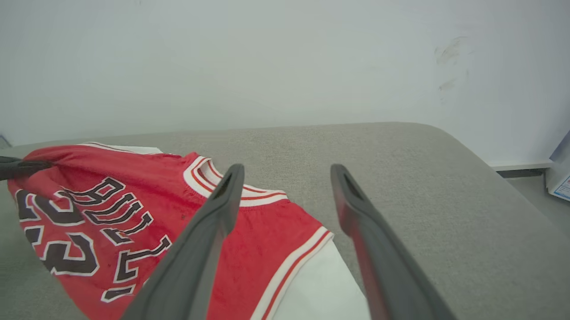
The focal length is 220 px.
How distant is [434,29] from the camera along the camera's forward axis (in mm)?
505

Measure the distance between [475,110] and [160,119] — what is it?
3.044ft

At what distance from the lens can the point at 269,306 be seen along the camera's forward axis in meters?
0.184

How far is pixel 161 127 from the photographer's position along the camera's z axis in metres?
0.635

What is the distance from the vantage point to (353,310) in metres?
0.180

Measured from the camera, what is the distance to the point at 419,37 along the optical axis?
1.686ft

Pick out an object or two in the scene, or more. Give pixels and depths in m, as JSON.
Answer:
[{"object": "garment", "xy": [134, 200], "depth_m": 0.247}]

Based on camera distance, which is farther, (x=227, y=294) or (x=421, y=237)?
(x=421, y=237)

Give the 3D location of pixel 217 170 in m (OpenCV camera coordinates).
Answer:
(-0.101, 0.020, 0.335)

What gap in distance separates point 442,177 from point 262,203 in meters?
0.263

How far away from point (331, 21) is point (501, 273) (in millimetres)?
529

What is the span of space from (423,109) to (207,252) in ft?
2.352

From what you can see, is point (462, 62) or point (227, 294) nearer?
point (227, 294)

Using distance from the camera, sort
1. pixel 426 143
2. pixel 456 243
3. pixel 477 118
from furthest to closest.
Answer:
pixel 477 118 → pixel 426 143 → pixel 456 243

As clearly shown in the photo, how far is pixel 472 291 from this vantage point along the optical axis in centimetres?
18.9

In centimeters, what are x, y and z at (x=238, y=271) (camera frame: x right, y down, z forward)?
(-4.3, 10.9, 20.6)

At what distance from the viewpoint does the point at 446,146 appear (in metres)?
0.383

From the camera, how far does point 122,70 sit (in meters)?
0.547
